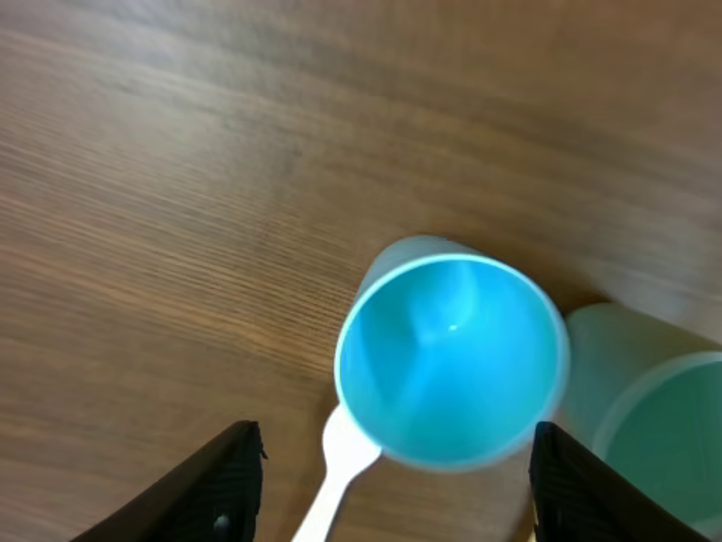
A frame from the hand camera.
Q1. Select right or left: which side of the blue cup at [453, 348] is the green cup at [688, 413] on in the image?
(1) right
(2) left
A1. (1)

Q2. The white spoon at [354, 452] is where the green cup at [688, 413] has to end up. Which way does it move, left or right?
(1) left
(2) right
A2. (1)

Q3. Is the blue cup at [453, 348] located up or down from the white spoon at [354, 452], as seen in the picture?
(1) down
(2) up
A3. (2)

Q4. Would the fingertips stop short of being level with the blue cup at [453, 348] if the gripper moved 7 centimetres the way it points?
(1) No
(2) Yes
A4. (2)

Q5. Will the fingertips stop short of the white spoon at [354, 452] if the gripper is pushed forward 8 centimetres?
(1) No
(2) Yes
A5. (2)

